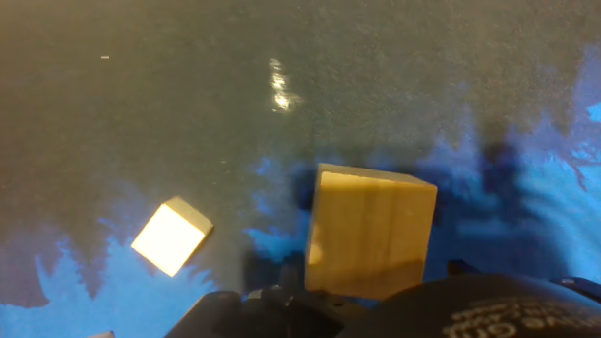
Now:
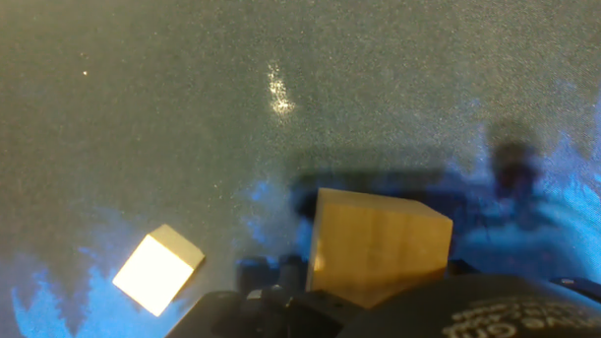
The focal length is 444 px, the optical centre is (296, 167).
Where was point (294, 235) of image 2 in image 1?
[296, 207]
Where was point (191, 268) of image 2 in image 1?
[202, 233]
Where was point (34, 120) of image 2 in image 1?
[59, 100]
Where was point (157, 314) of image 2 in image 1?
[171, 275]
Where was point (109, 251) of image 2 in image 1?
[126, 221]
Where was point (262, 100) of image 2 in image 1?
[267, 83]
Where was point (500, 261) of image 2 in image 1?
[486, 232]
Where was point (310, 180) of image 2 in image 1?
[309, 157]
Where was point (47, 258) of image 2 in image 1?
[70, 227]
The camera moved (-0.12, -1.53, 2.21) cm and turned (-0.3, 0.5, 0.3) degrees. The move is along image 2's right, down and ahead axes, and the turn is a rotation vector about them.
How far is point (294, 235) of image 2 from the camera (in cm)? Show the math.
Match in image 1: (296, 207)
Lens distortion: small
Without the rotation = (296, 207) rotated by (0.3, -0.5, -0.3) degrees = (292, 205)
Parallax in y = 205 − 235 = -30 px
Pixels from centre = 205 − 167 = 38 px
Depth = (focal length × move down − pixels from centre × move ahead) ÷ parallax = (444 × (-1.53) − 38 × 2.21) ÷ (-30) = (-679.32 − 83.98) ÷ (-30) = -763.3 ÷ (-30) = 25.4 cm
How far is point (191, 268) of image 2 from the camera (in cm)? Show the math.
Match in image 1: (202, 233)
Lens distortion: small
Without the rotation = (202, 233) rotated by (0.3, -0.5, -0.3) degrees = (198, 231)
Parallax in y = 231 − 268 = -37 px
Pixels from centre = 231 − 167 = 64 px
Depth = (focal length × move down − pixels from centre × move ahead) ÷ parallax = (444 × (-1.53) − 64 × 2.21) ÷ (-37) = (-679.32 − 141.44) ÷ (-37) = -820.76 ÷ (-37) = 22.2 cm
